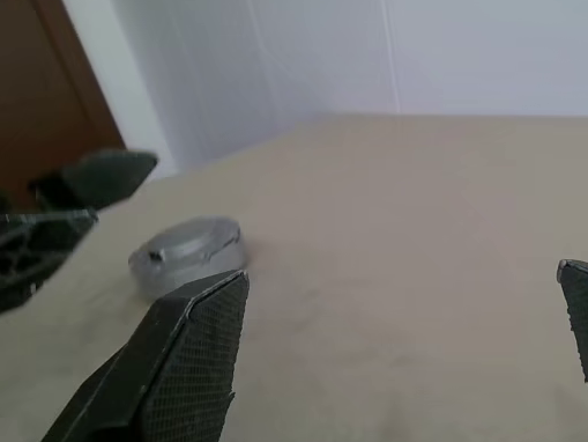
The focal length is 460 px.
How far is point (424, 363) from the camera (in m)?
0.24
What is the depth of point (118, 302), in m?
0.35
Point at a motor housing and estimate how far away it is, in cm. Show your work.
Position in the image: (185, 253)
Endpoints: (132, 273), (242, 234)
Span in pixels = sqrt((242 - 132)**2 + (273 - 234)**2) = 117 px
Physical span ~ 8.9 cm
Distance from the camera = focal length * physical span / span in pixels = 460 * 8.9 / 117 = 35.0 cm
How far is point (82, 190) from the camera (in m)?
0.22
